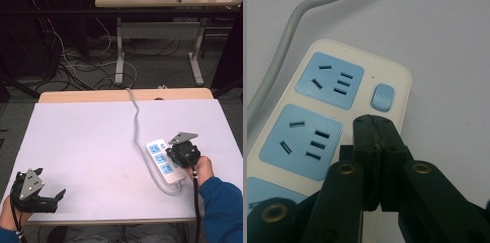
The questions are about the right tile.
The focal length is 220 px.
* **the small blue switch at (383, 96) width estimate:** 0.5 inches
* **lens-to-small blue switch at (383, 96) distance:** 5.2 inches
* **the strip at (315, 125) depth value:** 4.6 inches
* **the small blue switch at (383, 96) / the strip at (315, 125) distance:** 1.7 inches
